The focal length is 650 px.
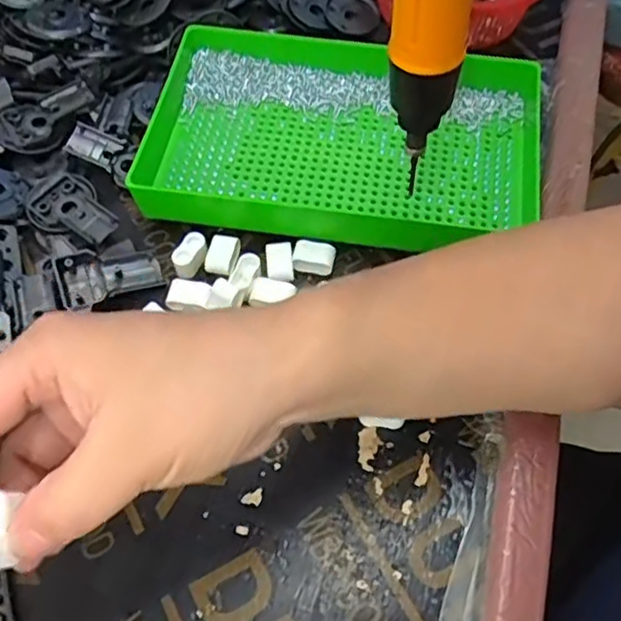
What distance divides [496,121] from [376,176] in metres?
0.097

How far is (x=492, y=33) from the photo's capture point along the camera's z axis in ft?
1.608

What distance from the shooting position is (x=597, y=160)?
99.0cm

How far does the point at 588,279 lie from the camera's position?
29.4 centimetres

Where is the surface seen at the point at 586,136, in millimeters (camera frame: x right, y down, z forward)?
(190, -119, 445)

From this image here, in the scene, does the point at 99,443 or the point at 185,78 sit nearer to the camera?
the point at 99,443

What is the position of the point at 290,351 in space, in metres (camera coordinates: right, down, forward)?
(-0.007, 0.015, 0.231)

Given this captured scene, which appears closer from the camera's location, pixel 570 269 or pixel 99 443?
pixel 99 443

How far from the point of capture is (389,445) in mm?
349

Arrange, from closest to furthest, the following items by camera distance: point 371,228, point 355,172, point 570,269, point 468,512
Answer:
point 570,269, point 468,512, point 371,228, point 355,172

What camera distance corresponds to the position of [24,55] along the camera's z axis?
0.442 m

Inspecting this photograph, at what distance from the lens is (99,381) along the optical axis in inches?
8.43

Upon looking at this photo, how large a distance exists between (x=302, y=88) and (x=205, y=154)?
85mm

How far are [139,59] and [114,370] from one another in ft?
1.090

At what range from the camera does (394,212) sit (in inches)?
16.31

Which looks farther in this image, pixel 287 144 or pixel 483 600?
pixel 287 144

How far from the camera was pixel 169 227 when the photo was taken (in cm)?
42.4

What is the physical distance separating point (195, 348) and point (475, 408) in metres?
0.142

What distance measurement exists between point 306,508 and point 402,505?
5.0cm

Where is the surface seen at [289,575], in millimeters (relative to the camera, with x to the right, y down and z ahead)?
(-11, 130, 316)

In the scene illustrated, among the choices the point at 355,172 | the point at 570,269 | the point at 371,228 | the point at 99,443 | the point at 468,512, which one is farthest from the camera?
the point at 355,172

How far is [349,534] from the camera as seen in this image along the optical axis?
1.067 feet

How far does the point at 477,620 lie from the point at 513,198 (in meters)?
0.248
